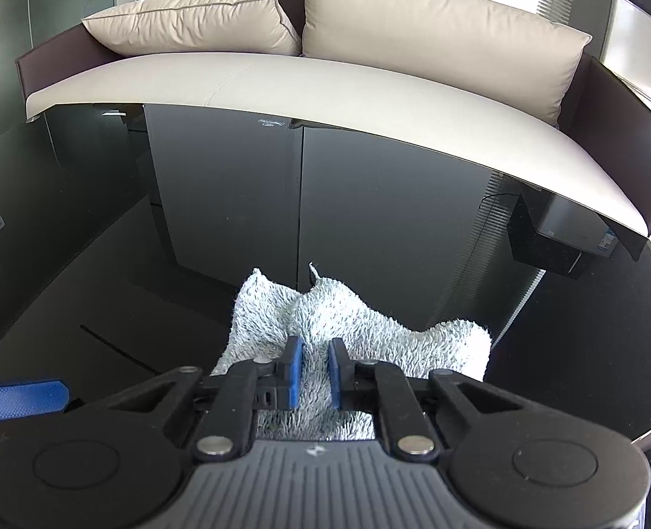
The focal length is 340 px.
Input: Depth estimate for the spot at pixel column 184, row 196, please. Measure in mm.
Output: 287
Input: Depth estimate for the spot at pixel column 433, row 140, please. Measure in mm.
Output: 519
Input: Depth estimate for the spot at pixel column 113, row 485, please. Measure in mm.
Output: 38
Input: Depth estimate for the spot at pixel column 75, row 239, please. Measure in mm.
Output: 239
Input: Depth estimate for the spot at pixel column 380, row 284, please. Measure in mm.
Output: 228
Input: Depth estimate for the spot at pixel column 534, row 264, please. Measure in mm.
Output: 257
